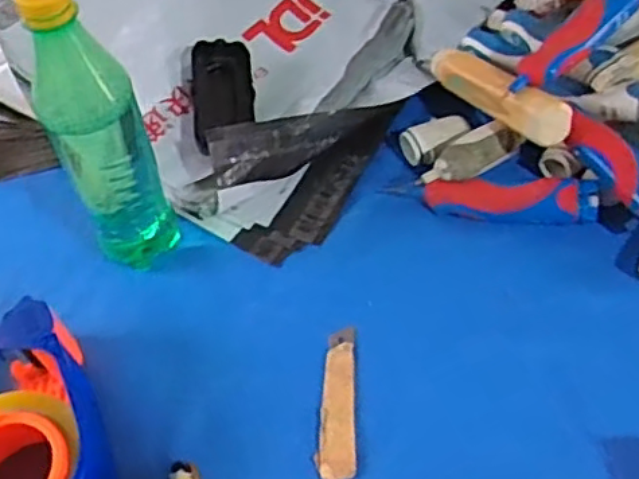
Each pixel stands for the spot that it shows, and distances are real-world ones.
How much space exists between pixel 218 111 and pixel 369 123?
0.132 metres

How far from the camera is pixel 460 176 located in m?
0.580

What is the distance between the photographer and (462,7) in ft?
2.270

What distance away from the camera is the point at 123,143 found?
48.3cm

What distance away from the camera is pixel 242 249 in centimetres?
59.5

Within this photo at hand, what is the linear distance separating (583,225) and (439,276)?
0.113 metres

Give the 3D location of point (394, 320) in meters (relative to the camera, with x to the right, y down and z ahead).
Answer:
(0.054, 0.058, 0.549)

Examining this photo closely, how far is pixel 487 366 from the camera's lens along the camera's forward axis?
0.527m

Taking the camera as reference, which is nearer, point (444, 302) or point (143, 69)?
point (444, 302)

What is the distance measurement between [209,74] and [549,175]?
30.5cm

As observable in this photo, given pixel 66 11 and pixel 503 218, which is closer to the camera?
pixel 66 11

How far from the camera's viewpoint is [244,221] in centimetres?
61.3

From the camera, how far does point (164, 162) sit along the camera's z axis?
0.642 m

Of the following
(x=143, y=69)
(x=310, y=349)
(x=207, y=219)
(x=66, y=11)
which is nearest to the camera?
(x=66, y=11)

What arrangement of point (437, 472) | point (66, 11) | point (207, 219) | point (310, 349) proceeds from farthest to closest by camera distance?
point (207, 219) > point (310, 349) > point (437, 472) > point (66, 11)

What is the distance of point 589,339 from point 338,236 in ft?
0.647

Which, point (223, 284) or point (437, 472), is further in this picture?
point (223, 284)

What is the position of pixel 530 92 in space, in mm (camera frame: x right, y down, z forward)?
(155, -108, 563)

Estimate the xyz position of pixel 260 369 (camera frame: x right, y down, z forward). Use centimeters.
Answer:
(-4.1, 9.1, 53.6)

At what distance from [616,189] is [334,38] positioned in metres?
0.287

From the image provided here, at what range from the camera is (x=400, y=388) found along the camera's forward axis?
0.522 m

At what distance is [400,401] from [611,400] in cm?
13.7

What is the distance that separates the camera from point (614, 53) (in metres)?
0.583
